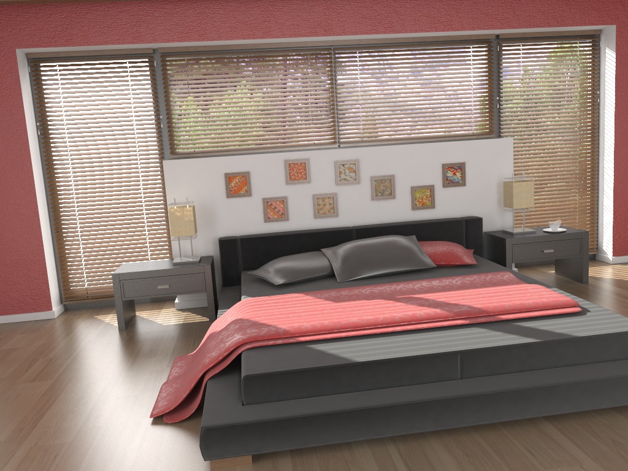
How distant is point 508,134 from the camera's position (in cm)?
489

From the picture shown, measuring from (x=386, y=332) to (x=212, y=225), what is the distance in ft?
7.17

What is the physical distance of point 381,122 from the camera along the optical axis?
186 inches

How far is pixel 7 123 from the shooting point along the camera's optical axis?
416 centimetres

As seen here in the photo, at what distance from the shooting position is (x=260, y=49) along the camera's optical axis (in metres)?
4.53

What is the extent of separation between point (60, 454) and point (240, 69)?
3235 millimetres

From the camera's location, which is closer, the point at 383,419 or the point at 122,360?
the point at 383,419

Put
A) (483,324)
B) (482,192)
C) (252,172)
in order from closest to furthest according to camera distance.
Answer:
1. (483,324)
2. (252,172)
3. (482,192)

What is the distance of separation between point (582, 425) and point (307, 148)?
10.1 feet

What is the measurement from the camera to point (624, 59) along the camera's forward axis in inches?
187

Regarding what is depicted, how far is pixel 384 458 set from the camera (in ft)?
6.87

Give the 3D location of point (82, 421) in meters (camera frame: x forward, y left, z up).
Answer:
(2.56, 1.09, -0.88)

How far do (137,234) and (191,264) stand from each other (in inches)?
31.9

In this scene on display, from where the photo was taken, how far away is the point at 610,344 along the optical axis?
2.39 metres

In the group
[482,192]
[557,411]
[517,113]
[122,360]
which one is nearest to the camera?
[557,411]

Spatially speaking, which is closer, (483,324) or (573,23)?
(483,324)

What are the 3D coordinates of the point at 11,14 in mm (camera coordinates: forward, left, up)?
(4056, 2257, 1649)

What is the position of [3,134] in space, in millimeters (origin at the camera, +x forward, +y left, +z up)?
(4164, 2374, 772)

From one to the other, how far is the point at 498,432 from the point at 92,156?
3694mm

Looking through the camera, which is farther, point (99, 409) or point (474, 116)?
point (474, 116)

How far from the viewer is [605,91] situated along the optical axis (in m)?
4.90

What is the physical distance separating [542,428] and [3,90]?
4238mm

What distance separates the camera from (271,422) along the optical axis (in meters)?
2.08
